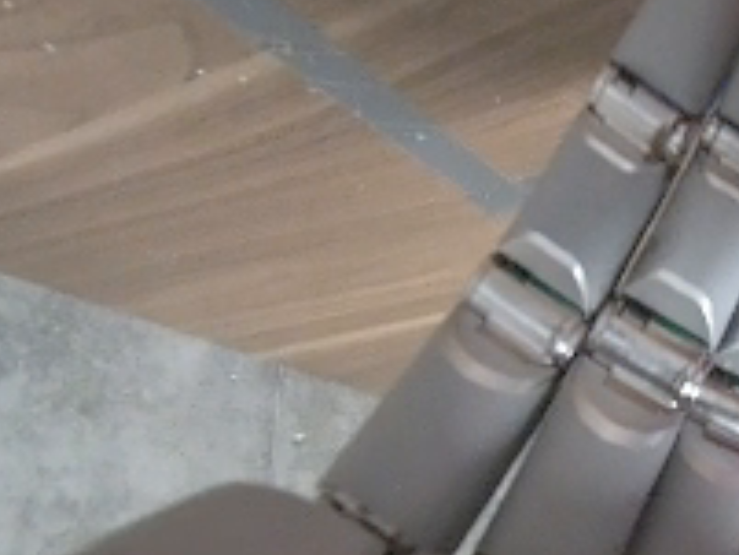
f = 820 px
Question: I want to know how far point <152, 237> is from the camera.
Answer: Close to 37.6 cm.

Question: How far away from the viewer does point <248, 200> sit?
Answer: Close to 33.7 cm.

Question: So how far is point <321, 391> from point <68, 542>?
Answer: Approximately 15.7 cm.

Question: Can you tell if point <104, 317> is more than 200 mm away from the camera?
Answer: yes

